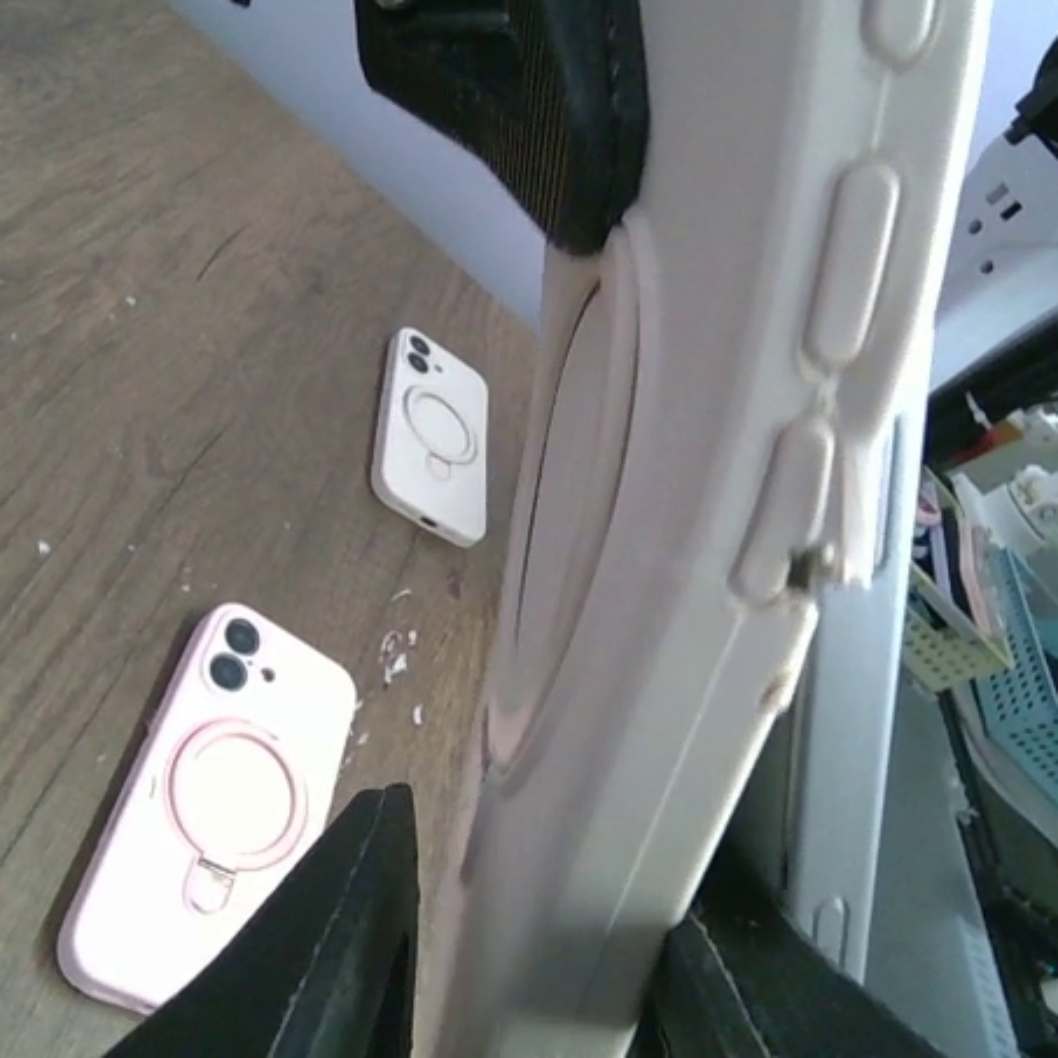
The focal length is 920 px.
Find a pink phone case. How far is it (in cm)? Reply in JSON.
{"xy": [227, 795], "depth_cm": 33.4}
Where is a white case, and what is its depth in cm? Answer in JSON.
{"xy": [435, 414], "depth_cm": 56.7}
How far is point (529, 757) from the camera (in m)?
0.070
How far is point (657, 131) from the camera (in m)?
0.069
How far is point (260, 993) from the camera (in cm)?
5.6
